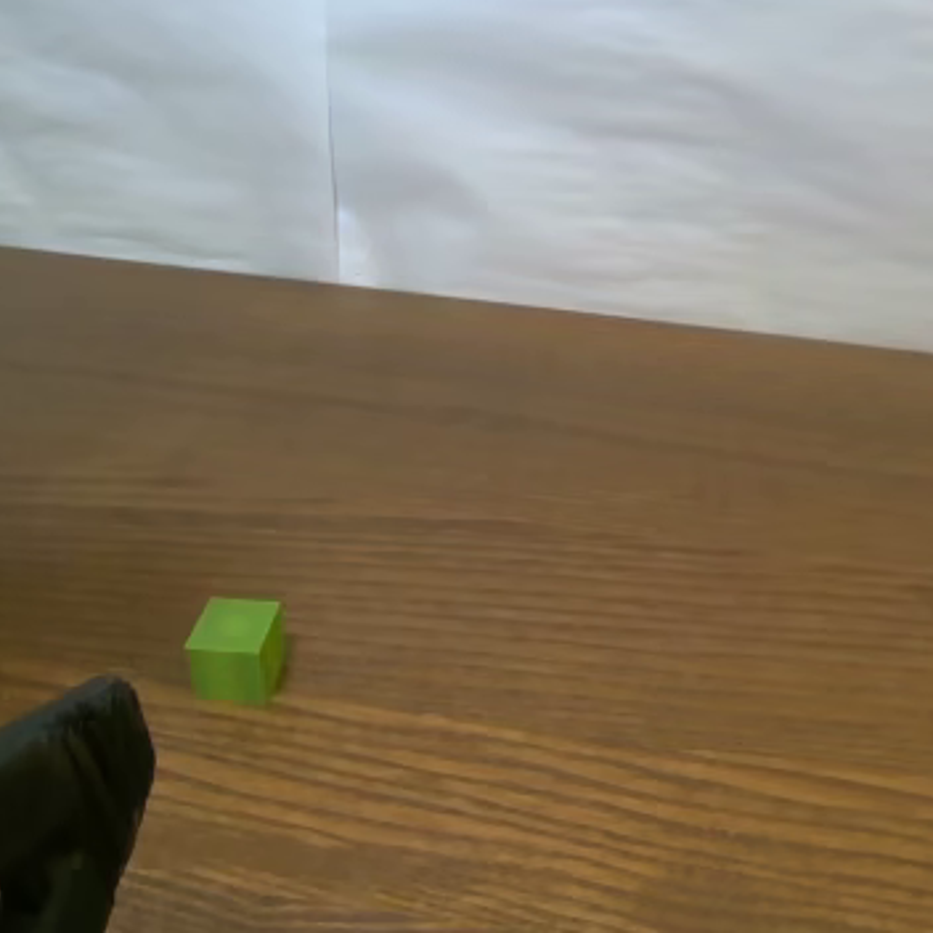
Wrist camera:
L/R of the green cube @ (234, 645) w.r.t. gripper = left
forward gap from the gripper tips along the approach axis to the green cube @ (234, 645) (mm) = 164
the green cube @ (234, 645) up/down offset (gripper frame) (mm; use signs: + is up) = -128
